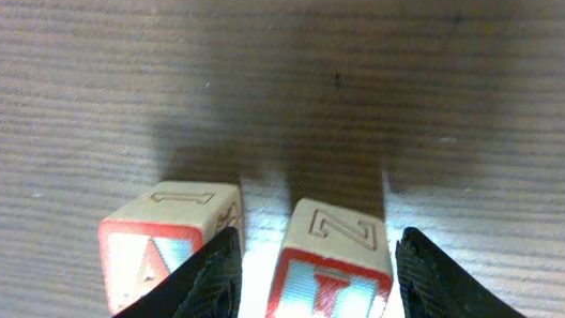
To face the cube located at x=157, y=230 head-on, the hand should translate 39 millimetres left and 9 millimetres up.
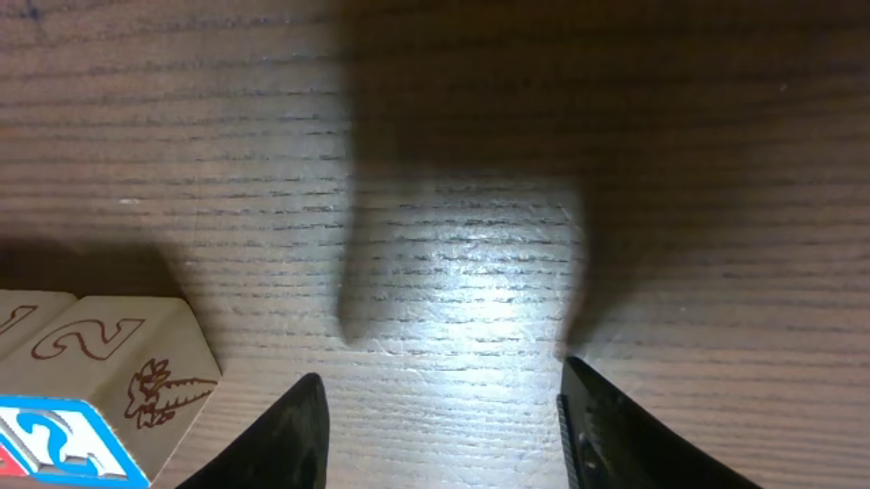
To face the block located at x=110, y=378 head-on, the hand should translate 62 millimetres left and 12 millimetres up.
